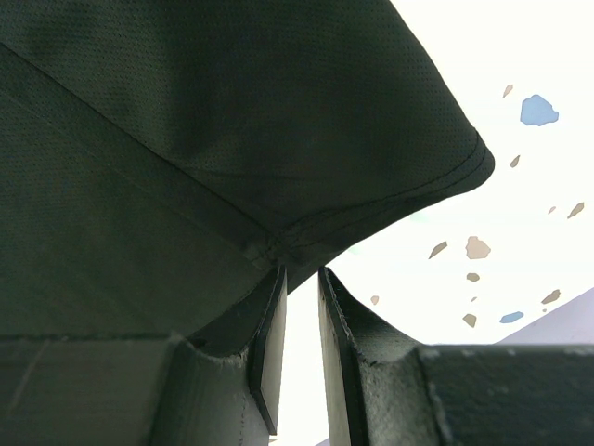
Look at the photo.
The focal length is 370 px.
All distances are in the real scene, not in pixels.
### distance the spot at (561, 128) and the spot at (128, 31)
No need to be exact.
Approximately 16 centimetres

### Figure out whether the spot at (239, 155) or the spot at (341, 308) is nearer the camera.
The spot at (341, 308)

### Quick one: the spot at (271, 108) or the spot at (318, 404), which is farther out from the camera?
The spot at (318, 404)

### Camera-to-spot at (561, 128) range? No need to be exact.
Approximately 15 centimetres

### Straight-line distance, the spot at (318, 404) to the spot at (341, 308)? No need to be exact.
Approximately 21 centimetres

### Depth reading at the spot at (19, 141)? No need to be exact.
Approximately 12 centimetres

